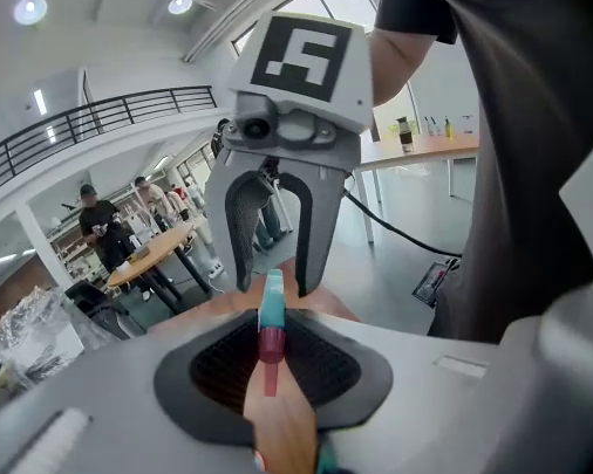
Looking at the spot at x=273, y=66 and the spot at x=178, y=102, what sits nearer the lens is the spot at x=273, y=66.
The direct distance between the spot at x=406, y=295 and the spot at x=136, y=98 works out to 521.0 centimeters.
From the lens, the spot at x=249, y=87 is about 8.5 centimeters away.
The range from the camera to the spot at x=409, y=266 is 122.2 centimeters.
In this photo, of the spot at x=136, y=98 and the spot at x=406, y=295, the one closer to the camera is the spot at x=406, y=295.
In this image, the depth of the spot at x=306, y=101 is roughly 8.6 centimeters.
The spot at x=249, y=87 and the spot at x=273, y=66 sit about 2.0 centimeters from each other.
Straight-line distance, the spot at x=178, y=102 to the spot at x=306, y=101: 494.6 centimeters.
